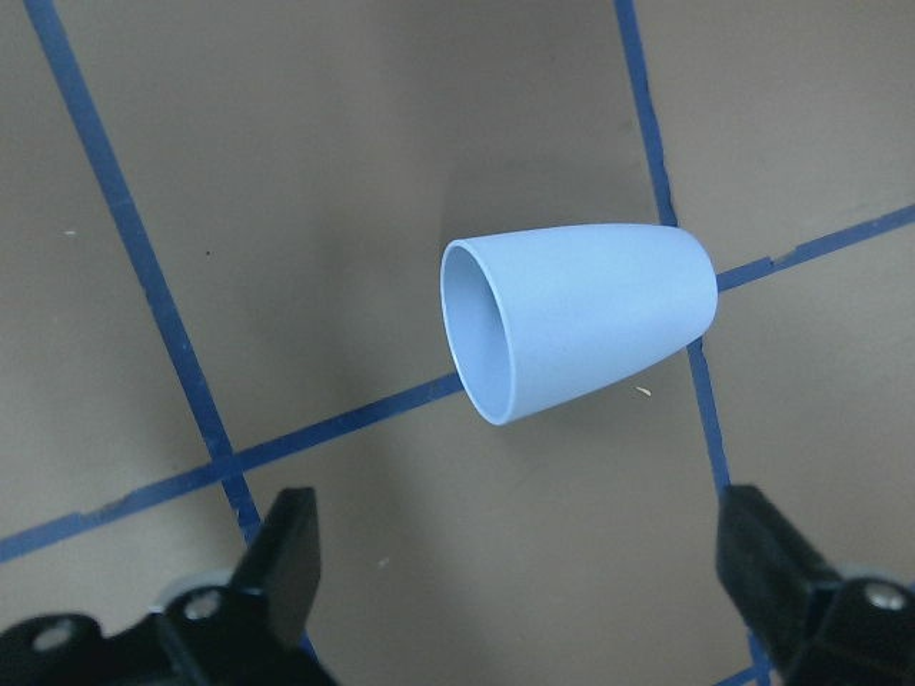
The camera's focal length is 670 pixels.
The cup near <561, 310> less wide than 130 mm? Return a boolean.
True

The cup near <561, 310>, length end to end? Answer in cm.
12 cm.

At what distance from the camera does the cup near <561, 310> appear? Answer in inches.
10 in.

